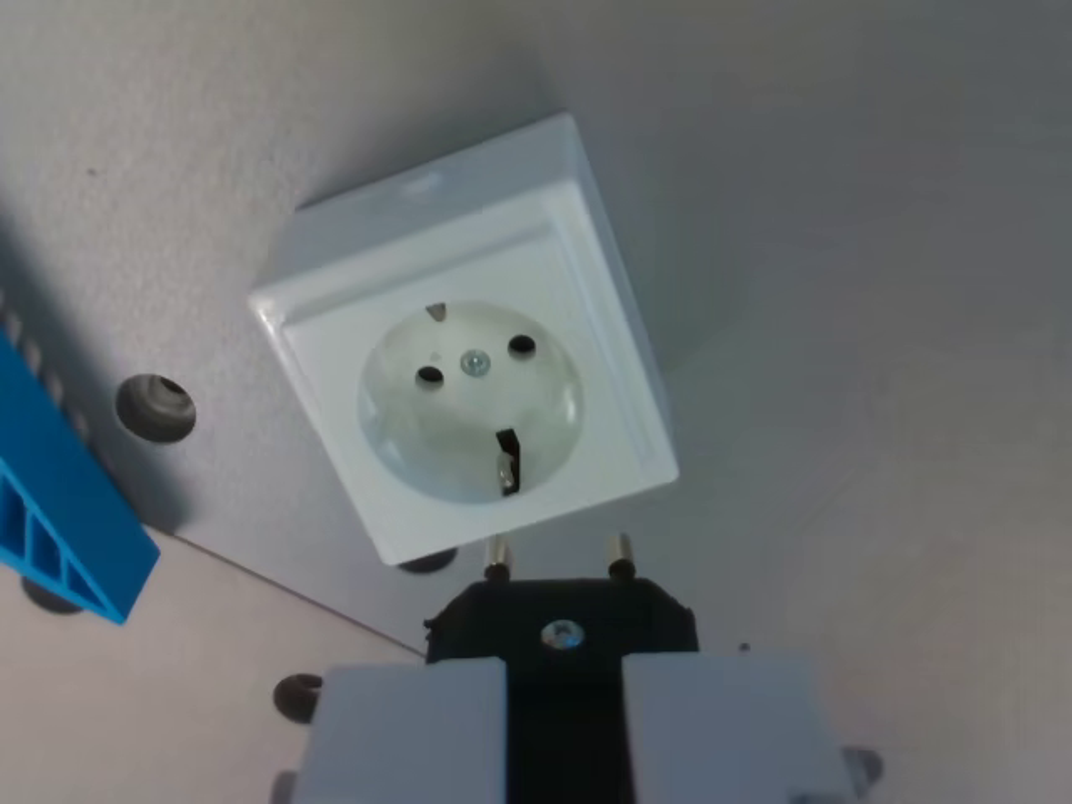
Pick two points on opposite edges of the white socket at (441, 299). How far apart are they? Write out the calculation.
True size ~ 7.2 cm
Edge pixels: (399, 176), (520, 526)
Size in pixels = sqrt((520 - 399)**2 + (526 - 176)**2) = 370 px
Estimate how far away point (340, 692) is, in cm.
10.5
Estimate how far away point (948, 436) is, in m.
0.238
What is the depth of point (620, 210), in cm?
21.4
